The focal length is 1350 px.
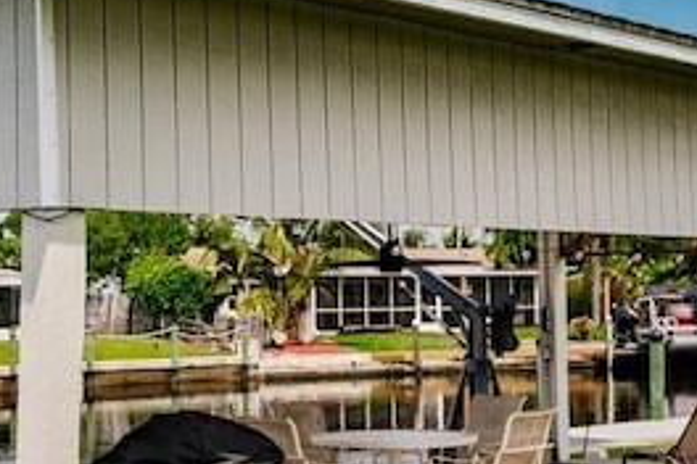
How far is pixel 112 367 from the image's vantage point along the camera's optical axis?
31603 millimetres

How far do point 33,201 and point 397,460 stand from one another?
369cm

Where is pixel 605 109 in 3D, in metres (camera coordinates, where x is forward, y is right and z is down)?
(9.75, 1.82, -0.87)

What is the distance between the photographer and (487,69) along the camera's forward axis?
29.0 feet

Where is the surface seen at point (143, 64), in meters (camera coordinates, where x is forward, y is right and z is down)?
(6.78, -1.03, -0.85)

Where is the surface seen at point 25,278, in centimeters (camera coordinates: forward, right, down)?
(626, -152, 22)

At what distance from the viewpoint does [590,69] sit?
966 cm

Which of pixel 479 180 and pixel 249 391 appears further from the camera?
pixel 249 391

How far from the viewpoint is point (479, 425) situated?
11.1m

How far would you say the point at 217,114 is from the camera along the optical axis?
280 inches

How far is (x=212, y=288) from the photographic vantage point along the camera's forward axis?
160ft

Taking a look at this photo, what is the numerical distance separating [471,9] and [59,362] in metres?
3.22

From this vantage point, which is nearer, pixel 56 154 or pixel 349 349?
pixel 56 154

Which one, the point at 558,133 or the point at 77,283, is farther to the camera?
the point at 558,133

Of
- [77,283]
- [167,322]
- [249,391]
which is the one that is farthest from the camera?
[167,322]

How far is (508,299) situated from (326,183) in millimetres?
5710

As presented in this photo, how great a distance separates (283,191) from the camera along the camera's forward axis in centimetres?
737

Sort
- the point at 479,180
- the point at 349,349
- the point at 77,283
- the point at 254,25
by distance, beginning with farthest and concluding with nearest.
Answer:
the point at 349,349 → the point at 479,180 → the point at 254,25 → the point at 77,283

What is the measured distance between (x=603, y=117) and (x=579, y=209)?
2.40 ft

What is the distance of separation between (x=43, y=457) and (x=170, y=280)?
141ft

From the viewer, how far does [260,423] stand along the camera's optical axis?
29.3 ft

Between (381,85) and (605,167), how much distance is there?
93.0 inches

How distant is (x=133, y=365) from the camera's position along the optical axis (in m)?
32.1
